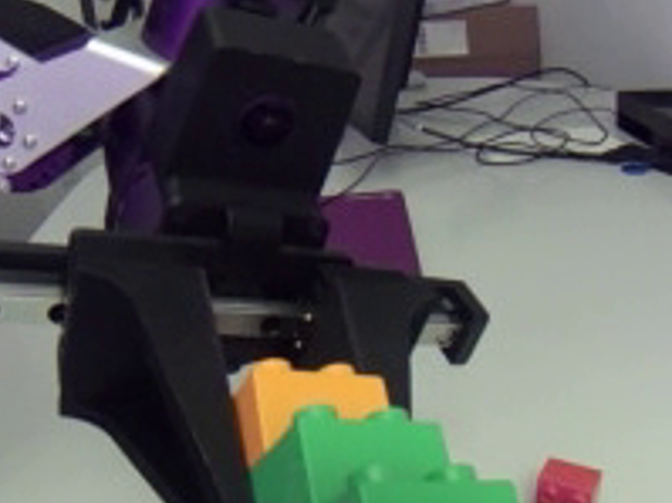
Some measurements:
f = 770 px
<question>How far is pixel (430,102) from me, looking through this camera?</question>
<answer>1.292 m</answer>
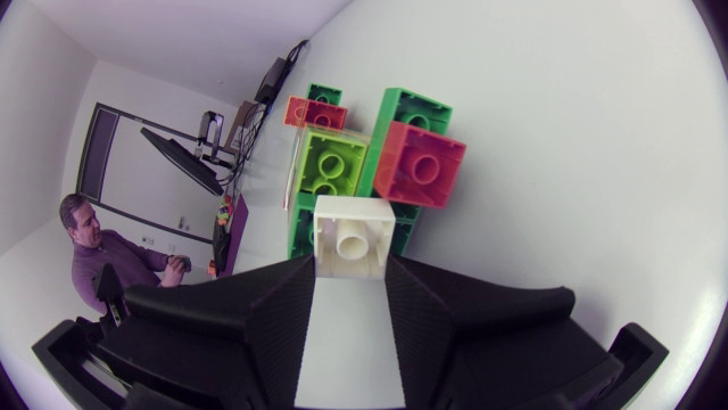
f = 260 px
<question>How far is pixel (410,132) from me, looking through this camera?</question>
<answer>0.093 m</answer>
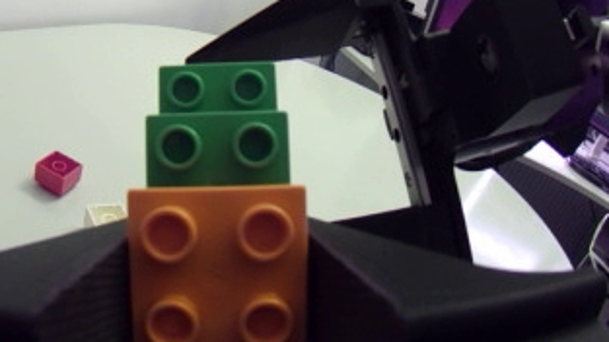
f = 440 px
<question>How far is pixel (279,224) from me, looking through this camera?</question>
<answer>0.084 m</answer>
